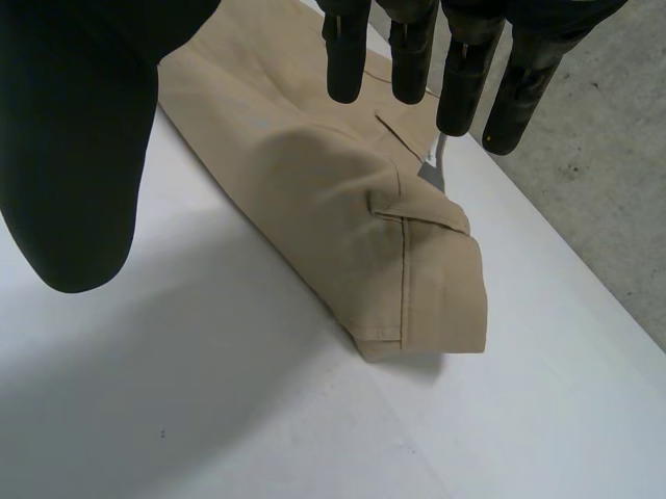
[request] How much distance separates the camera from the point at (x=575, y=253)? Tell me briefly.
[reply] 621 millimetres.
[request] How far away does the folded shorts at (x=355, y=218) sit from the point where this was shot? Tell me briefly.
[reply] About 202 millimetres from the camera.
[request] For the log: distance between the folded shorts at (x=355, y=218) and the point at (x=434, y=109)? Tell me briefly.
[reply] approx 269 millimetres
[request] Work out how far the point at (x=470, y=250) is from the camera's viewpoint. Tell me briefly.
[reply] Maybe 210 millimetres.
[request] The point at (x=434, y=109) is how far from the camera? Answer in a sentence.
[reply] Its depth is about 419 millimetres.
